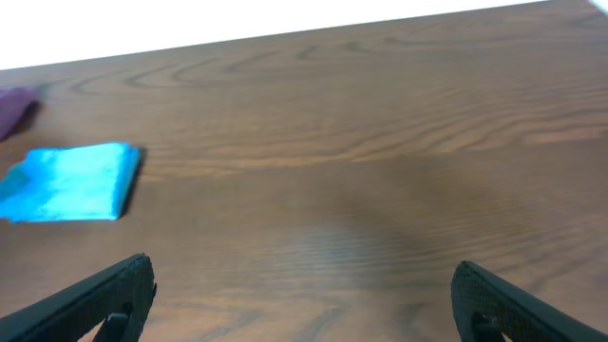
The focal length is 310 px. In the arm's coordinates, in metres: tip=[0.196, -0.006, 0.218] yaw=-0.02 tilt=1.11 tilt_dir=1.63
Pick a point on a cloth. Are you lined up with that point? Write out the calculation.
Cloth: at (66, 185)
Spot straight below the gripper: below the image
Offset right in the image ≈ -0.329 m
Offset up in the image ≈ 0.191 m
Image right, in the arm's axes = (cos(yaw), sin(yaw)) = (cos(-0.02), sin(-0.02)) = (1.000, -0.020)
Image up, in the arm's axes = (-sin(yaw), cos(yaw)) = (0.020, 1.000)
Move = offset right × image right + offset up × image up = -0.329 × (1.000, -0.020) + 0.191 × (0.020, 1.000) = (-0.325, 0.198) m
Goal = tip + move = (0.196, -0.006) + (-0.325, 0.198) = (-0.129, 0.192) m
Distance to move = √((-0.325)² + 0.198²) = 0.381 m
Lined up (within 0.02 m)? 0.381 ≥ 0.02, so no
